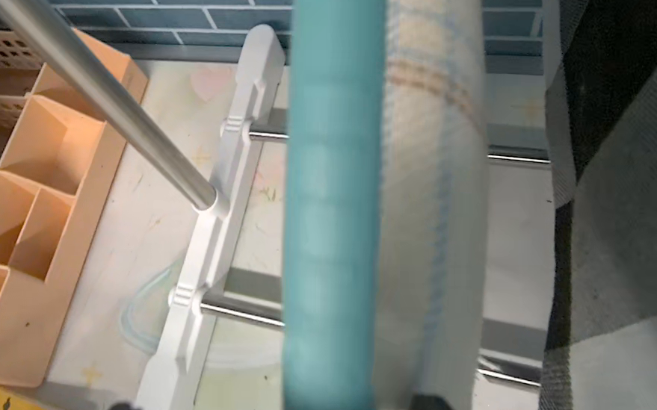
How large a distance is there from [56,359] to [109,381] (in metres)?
0.06

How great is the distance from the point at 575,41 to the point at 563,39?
0.063 ft

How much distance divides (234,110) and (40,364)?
283 millimetres

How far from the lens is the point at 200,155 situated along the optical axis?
527mm

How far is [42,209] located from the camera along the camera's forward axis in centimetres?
46.1

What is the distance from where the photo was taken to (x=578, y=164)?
0.869ft

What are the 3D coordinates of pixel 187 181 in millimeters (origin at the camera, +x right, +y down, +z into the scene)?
(-113, -18, 390)

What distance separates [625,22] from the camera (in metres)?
0.22

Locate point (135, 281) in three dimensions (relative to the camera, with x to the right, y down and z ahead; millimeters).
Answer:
(-189, 69, 485)

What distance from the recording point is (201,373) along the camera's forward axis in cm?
45.0

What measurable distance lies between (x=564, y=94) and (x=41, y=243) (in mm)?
448

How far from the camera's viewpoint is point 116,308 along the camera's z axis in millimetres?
479

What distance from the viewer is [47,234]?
466 millimetres

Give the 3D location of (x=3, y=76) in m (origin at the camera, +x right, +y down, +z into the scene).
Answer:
(-0.420, -0.153, 0.588)

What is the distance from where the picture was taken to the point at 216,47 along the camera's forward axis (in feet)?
1.91

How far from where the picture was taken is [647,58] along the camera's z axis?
0.669 feet
